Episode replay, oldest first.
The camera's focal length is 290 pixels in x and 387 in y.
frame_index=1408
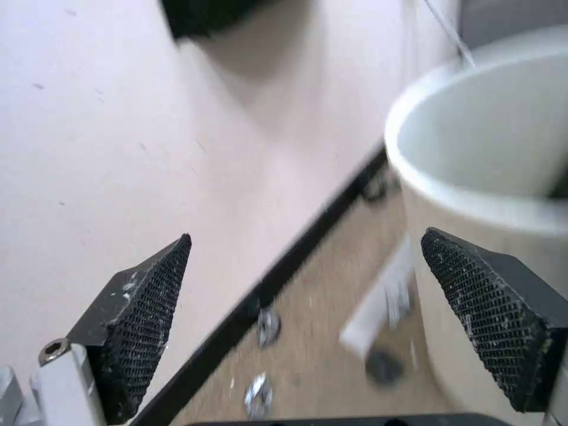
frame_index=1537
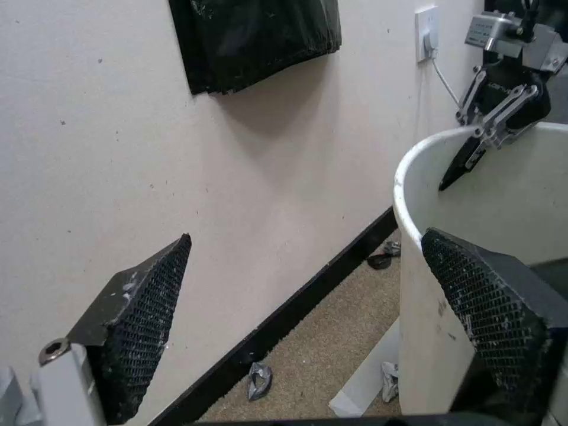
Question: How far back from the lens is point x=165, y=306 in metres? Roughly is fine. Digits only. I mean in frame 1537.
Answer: 0.10

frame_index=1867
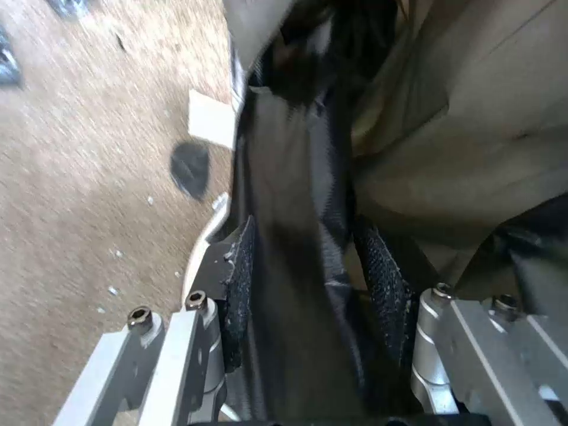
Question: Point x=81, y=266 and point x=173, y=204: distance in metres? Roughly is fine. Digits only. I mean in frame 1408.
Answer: 0.14

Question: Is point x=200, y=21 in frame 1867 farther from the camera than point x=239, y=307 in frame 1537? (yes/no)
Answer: No.

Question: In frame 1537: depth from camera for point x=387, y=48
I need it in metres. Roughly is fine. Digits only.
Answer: 0.67

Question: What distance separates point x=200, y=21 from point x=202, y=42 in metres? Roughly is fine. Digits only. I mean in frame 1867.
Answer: 0.03

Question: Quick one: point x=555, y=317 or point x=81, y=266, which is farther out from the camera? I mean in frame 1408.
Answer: point x=81, y=266

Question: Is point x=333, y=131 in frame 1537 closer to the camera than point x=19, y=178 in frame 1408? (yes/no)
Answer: No.

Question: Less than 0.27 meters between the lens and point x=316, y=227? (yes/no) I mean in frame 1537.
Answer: No.

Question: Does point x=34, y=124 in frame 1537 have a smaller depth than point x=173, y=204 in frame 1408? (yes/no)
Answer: Yes.

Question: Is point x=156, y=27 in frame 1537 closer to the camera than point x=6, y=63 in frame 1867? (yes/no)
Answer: No.

